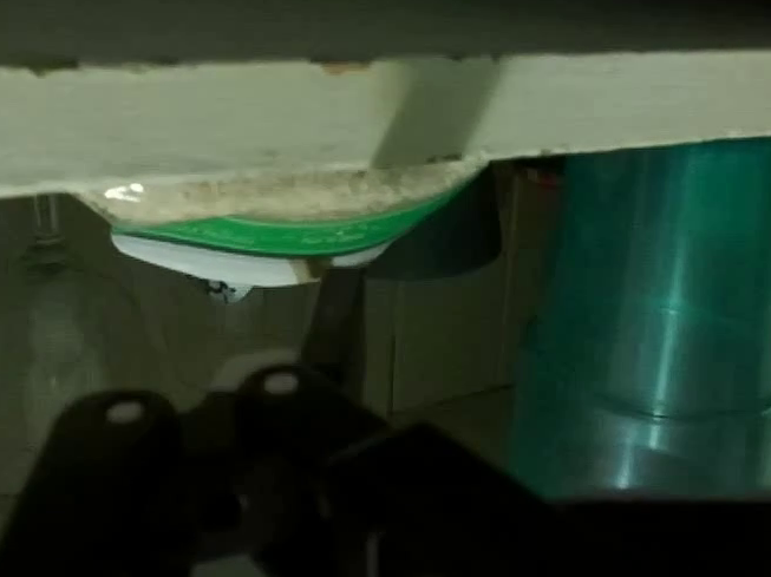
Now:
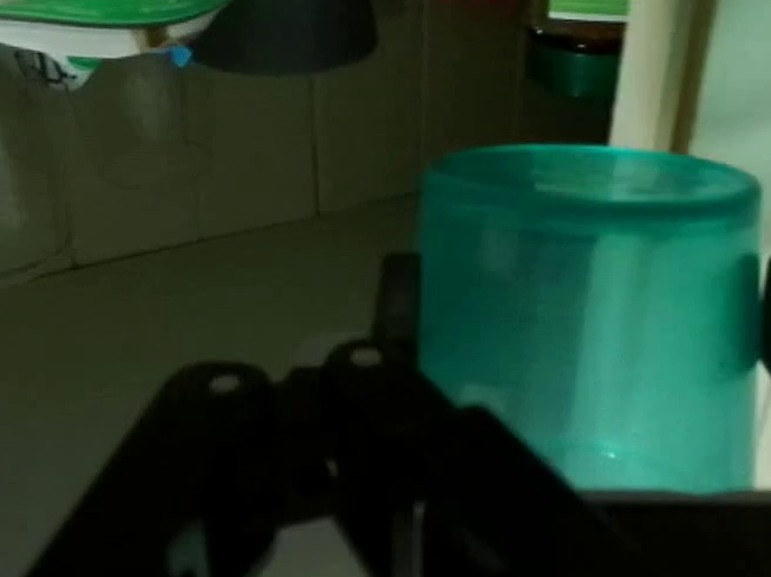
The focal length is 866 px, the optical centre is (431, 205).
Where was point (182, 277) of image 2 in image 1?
hidden
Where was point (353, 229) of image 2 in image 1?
hidden
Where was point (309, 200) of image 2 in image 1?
[384, 398]
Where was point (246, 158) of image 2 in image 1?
hidden
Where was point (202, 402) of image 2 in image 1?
on the gripper
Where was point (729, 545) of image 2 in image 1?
on the gripper
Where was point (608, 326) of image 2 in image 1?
out of view
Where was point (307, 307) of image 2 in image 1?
hidden
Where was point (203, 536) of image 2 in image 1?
on the gripper
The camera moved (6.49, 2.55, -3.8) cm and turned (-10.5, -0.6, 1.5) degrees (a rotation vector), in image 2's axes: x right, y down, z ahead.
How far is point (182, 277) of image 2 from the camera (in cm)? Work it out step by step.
Match in image 1: hidden, so can't triangulate
Depth by eye ≈ 57.2 cm
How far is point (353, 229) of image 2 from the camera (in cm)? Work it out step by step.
Match in image 1: hidden, so can't triangulate
Depth by eye ≈ 62.5 cm
